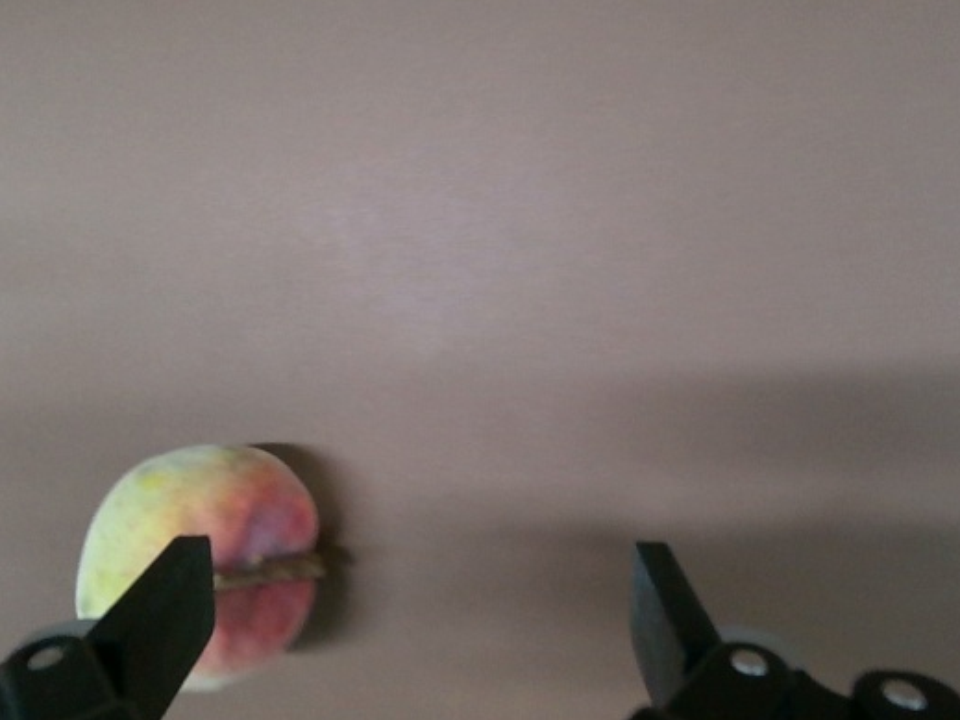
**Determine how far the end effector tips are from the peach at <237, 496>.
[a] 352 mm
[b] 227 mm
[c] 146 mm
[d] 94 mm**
[d]

